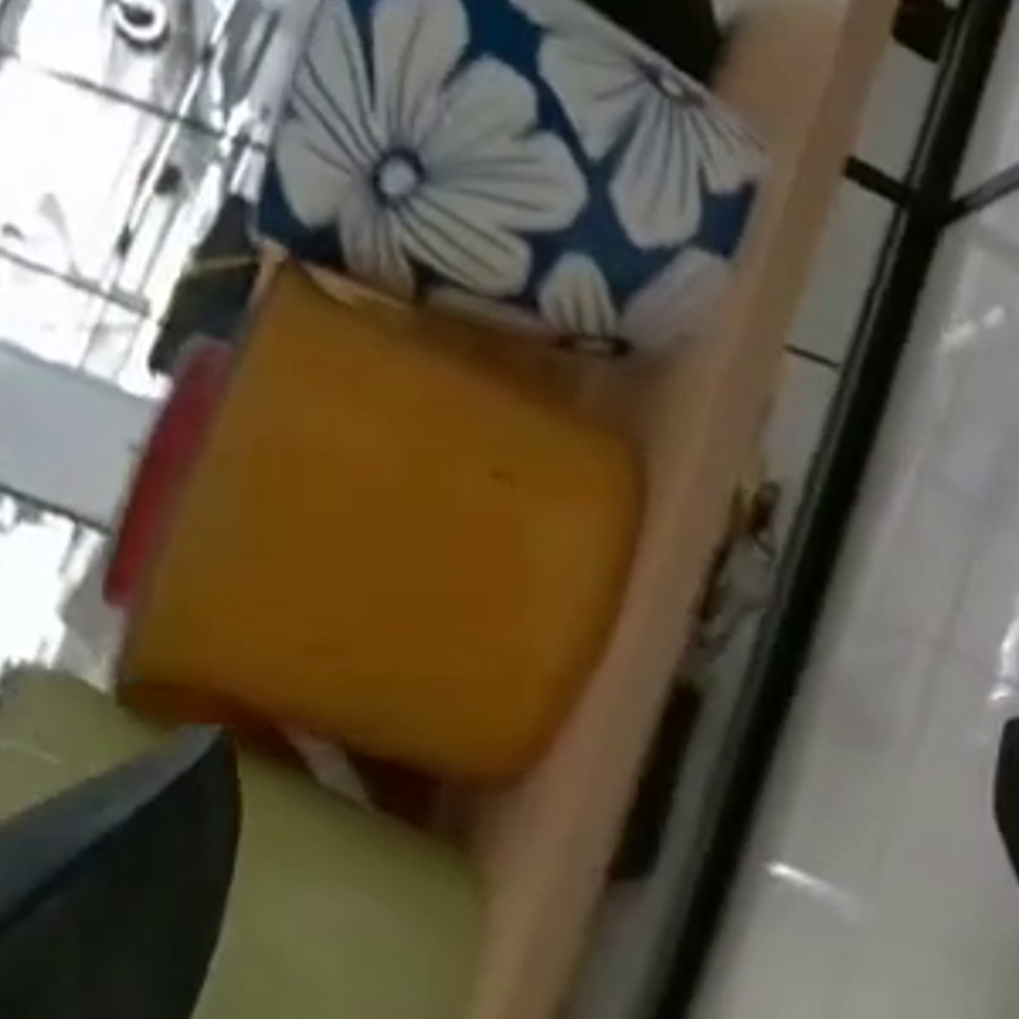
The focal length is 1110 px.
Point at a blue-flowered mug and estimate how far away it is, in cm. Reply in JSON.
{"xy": [514, 171], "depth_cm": 23.5}
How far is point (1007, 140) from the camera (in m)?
0.48
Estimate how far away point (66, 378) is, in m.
2.73
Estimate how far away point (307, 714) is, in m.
0.24
